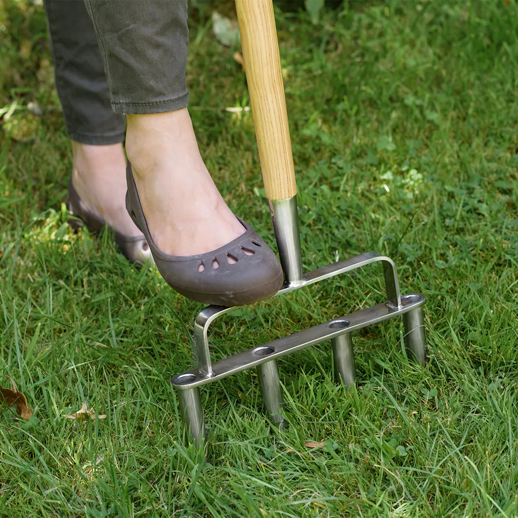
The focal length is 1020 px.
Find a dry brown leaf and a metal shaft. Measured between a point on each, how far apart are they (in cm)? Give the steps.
Dry brown leaf: at (84, 414), depth ≈ 115.4 cm
Metal shaft: at (288, 238), depth ≈ 112.8 cm
Gap in the image plane ≈ 30.3 cm
Depth gap = 115.4 - 112.8 = 2.6 cm
Distance = sqrt(gap in the image plane^2 + depth gap^2) = sqrt(30.3^2 + 2.6^2) = 30.4 cm
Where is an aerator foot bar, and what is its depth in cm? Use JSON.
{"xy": [294, 345], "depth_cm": 109.8}
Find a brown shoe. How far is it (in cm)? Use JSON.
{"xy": [222, 277], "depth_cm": 108.4}
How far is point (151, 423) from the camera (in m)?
1.149
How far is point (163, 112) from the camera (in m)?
1.116
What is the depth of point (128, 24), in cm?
107.3
